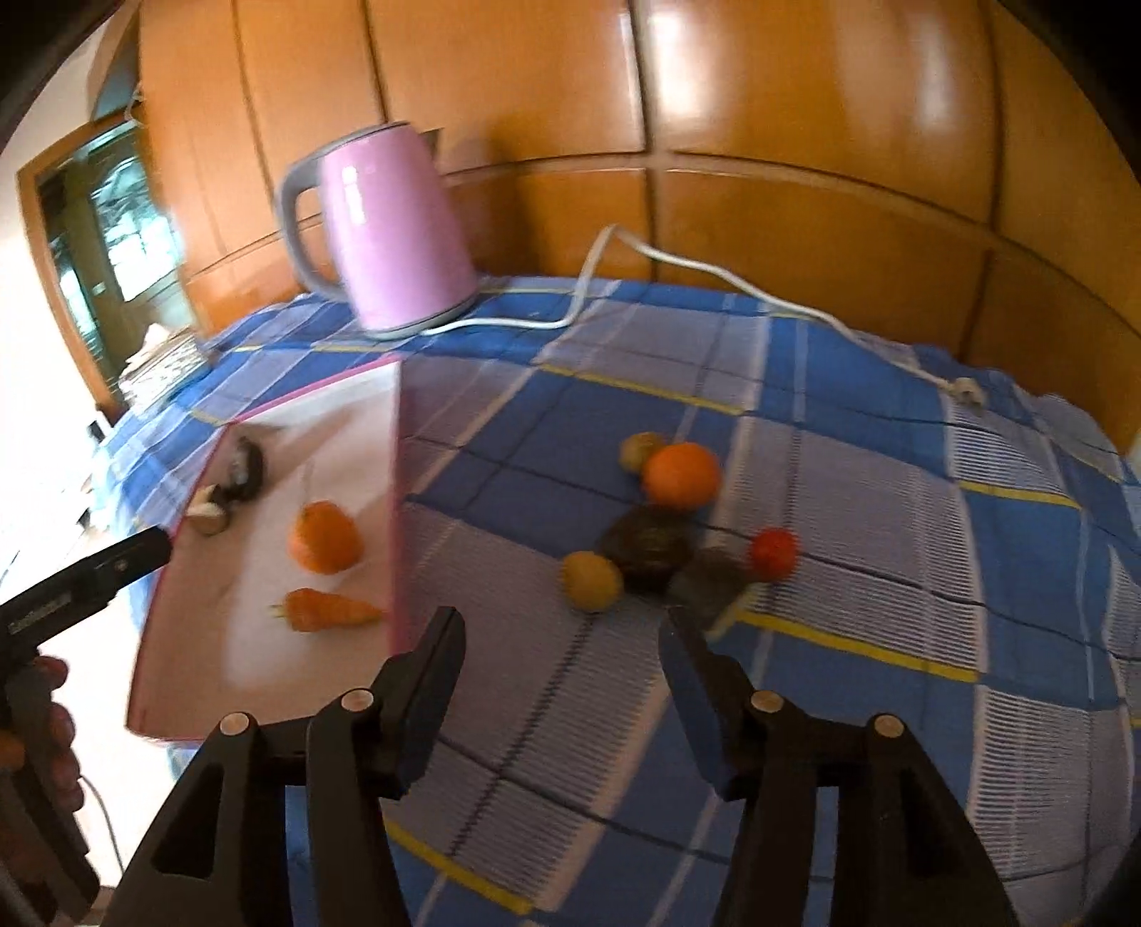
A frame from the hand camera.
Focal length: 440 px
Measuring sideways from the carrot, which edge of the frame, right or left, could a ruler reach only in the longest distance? Right
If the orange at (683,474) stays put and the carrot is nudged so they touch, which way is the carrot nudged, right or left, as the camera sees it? Right
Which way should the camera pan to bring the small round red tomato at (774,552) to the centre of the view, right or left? Right
